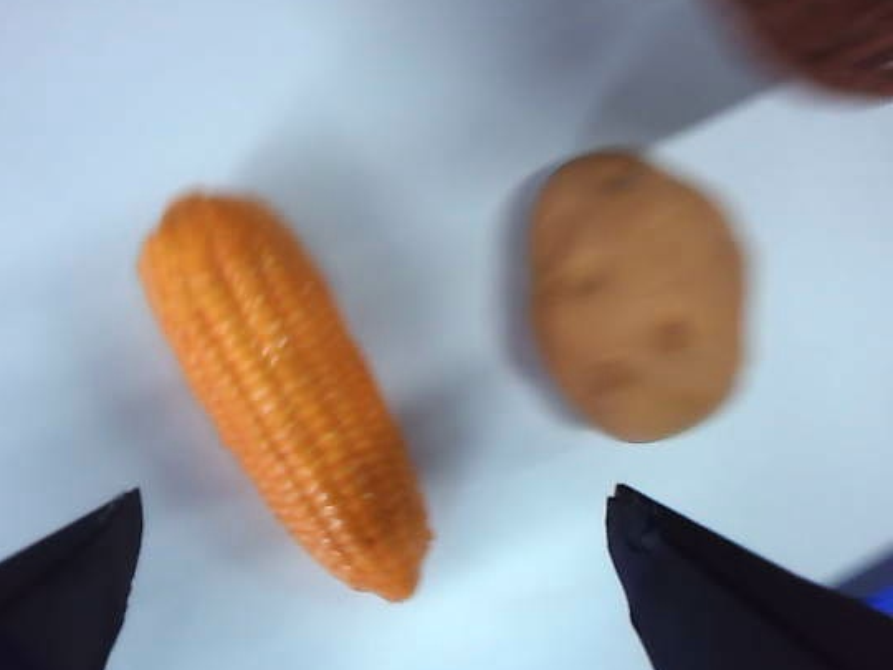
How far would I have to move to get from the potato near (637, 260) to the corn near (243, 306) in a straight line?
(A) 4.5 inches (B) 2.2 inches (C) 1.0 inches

A

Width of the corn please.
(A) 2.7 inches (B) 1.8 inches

B

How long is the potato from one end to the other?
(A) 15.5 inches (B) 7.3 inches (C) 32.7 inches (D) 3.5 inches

D

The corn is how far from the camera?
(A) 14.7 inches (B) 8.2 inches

B

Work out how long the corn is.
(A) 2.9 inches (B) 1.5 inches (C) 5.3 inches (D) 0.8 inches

C

